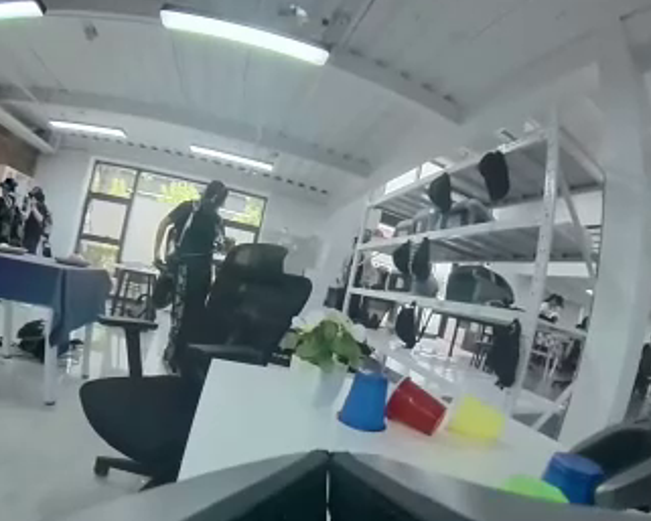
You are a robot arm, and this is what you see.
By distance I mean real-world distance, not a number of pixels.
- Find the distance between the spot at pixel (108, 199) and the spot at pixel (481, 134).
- Best guess: 5.4 meters.
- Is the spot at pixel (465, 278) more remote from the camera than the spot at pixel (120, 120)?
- no
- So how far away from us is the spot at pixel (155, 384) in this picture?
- 1.1 meters, roughly.
